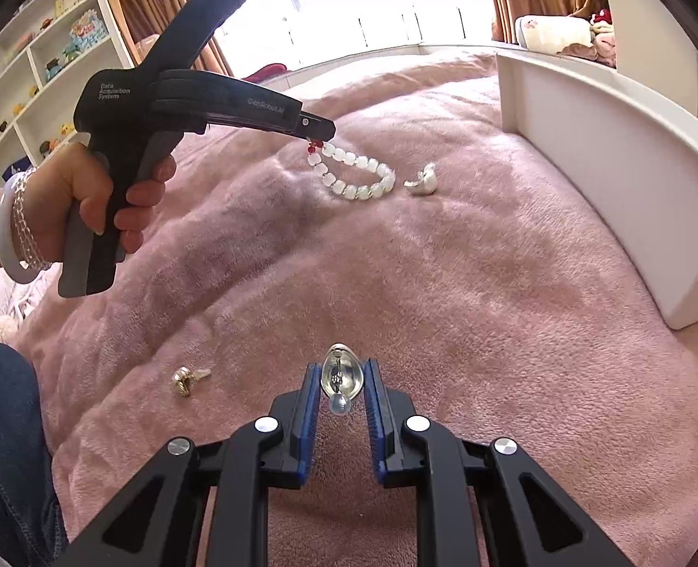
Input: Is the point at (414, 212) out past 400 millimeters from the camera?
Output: No.
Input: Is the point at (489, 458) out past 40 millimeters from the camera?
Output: Yes.
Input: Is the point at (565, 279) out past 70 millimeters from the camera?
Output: Yes.
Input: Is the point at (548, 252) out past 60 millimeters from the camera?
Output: Yes.
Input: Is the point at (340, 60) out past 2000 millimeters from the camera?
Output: No.
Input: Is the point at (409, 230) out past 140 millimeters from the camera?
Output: Yes.
